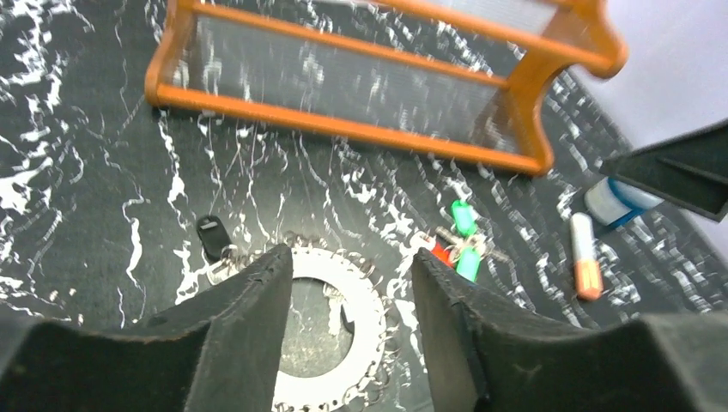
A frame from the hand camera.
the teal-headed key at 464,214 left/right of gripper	right
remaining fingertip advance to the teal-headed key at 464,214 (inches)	7.6
